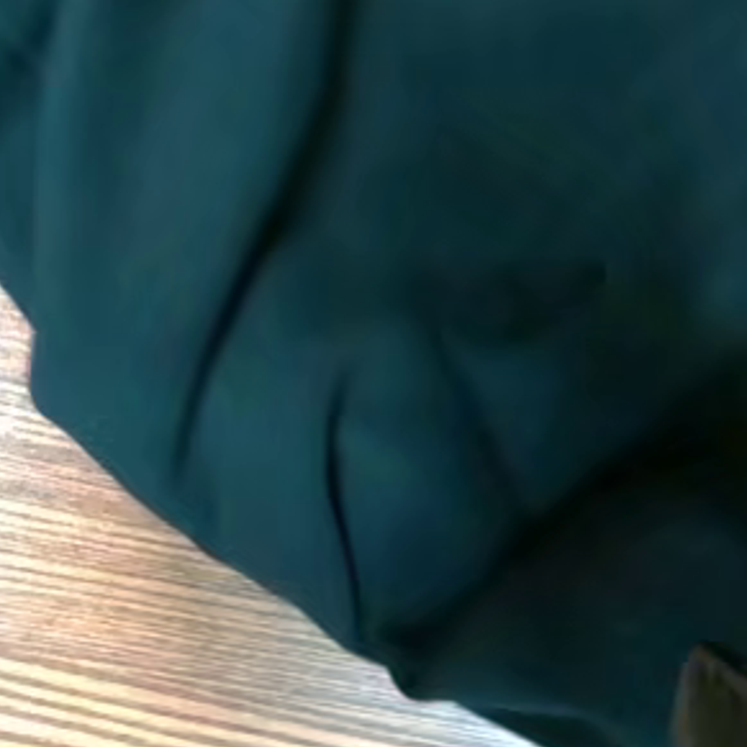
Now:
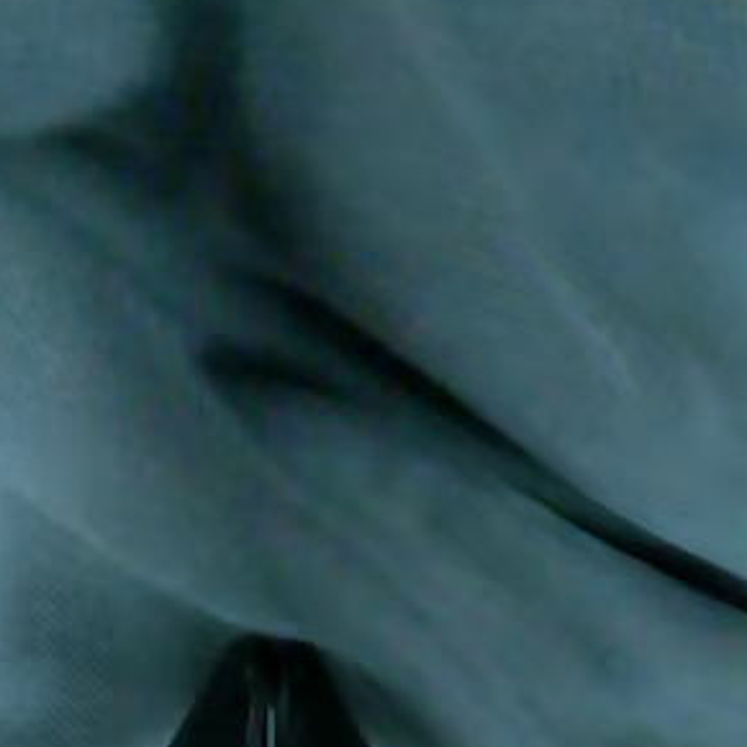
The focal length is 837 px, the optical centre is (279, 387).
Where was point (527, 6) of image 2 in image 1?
out of view
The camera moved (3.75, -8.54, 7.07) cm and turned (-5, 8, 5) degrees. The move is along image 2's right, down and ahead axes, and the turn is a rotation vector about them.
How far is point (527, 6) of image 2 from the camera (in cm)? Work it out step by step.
Same point in image 1: out of view, so can't triangulate
Depth by eye: about 8.5 cm
